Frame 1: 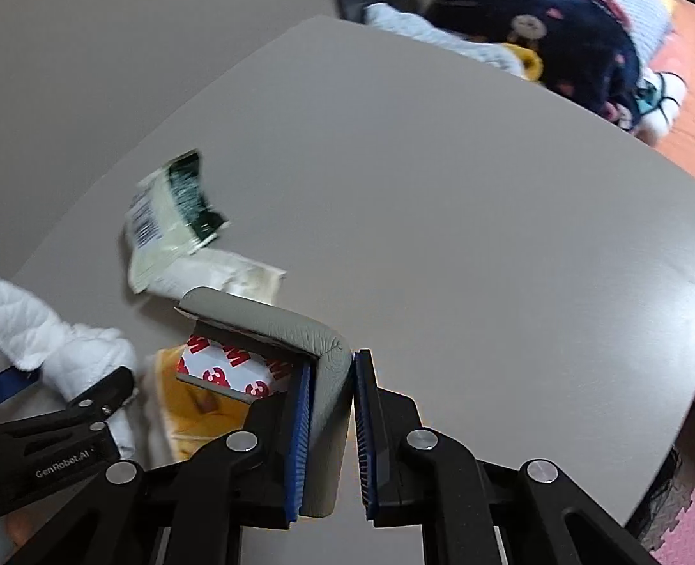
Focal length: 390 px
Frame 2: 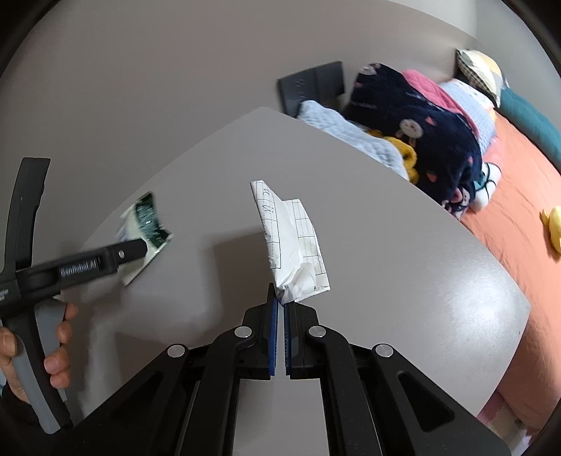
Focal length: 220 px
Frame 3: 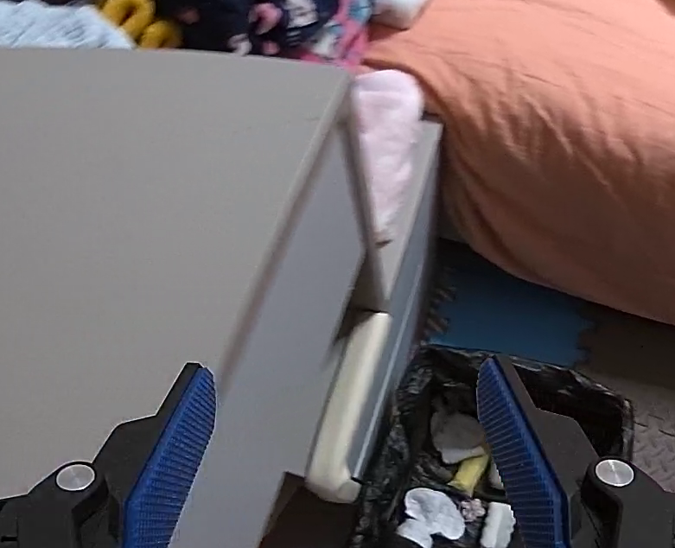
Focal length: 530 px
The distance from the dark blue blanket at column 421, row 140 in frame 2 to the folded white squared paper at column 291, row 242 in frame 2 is 32.5 cm.
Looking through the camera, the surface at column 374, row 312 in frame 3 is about 55.0 cm away.
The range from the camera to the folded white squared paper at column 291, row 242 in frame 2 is 13.0 cm.
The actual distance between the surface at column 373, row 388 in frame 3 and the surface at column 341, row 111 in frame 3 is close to 34.7 cm.
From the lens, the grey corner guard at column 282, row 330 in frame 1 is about 11.5 cm away.
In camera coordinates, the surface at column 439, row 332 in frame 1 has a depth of 21.2 cm.
